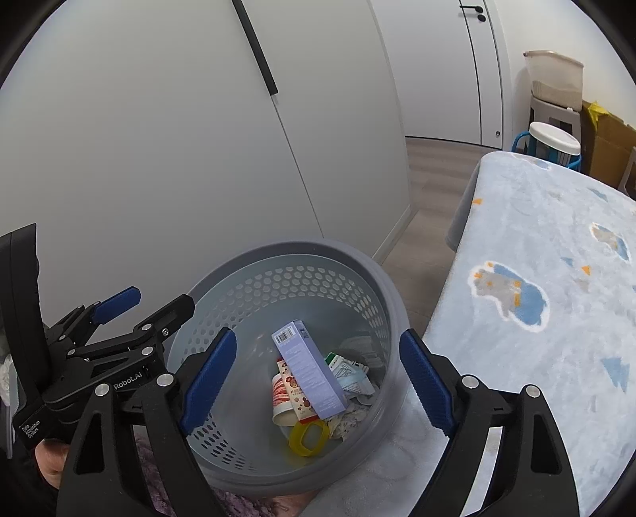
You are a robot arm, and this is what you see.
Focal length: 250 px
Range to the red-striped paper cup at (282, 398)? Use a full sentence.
The estimated depth of the red-striped paper cup at (282, 398) from the camera is 34.4 centimetres.
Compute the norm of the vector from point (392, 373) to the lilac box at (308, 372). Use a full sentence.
The distance separating point (392, 373) and the lilac box at (308, 372) is roughly 20.8 centimetres.
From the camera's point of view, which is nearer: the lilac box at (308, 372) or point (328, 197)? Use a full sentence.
Comparing the lilac box at (308, 372) with point (328, 197), the nearer to the camera is the lilac box at (308, 372).
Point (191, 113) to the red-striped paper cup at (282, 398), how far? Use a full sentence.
The Euclidean distance from point (191, 113) to the red-striped paper cup at (282, 398) measures 45.2 centimetres.
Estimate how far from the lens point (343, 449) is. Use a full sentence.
In this image, the depth of point (343, 449) is roughly 11.6 centimetres.
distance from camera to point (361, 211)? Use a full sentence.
From the viewpoint of this photo, point (361, 211) is 67.0 centimetres away.
